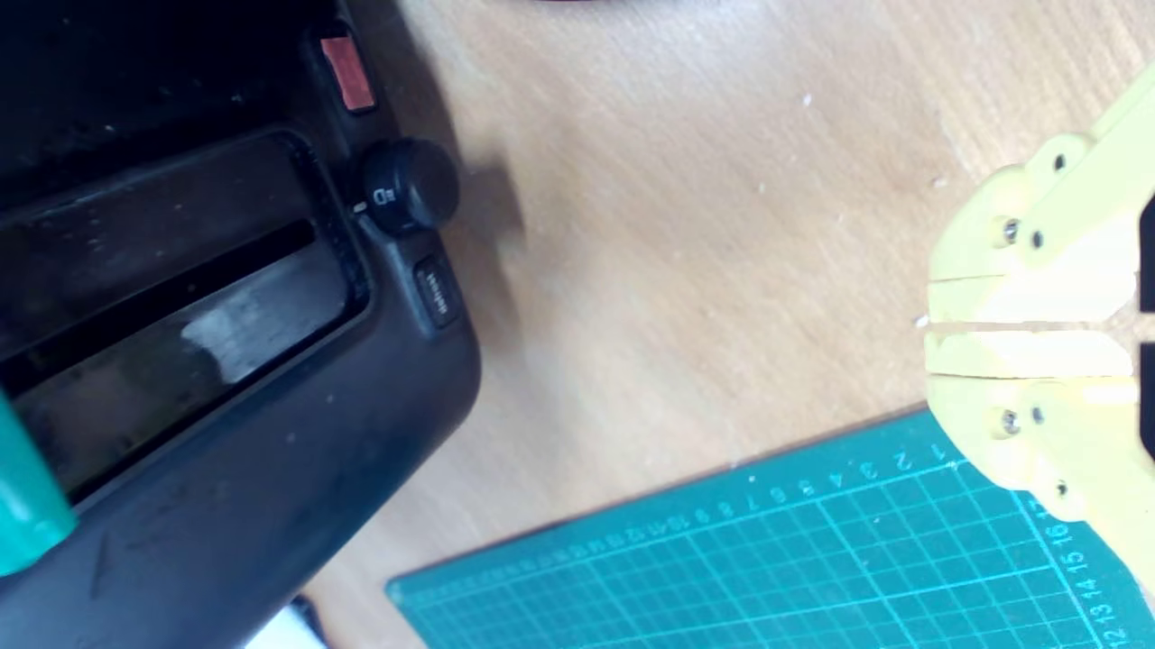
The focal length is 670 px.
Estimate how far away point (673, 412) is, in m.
0.301
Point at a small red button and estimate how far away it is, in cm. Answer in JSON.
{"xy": [348, 73], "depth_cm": 22.7}
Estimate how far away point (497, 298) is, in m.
0.310
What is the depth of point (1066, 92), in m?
0.183
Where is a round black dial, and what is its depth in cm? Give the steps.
Location: (408, 185)
Opposite edges: (364, 197), (456, 172)
Span in pixels = √((456 − 364)² + (197 − 172)²) = 95 px
Real span ≈ 3.4 cm
Distance = focal length × real span ÷ span in pixels = 670 × 3.4 ÷ 95 = 24.0 cm
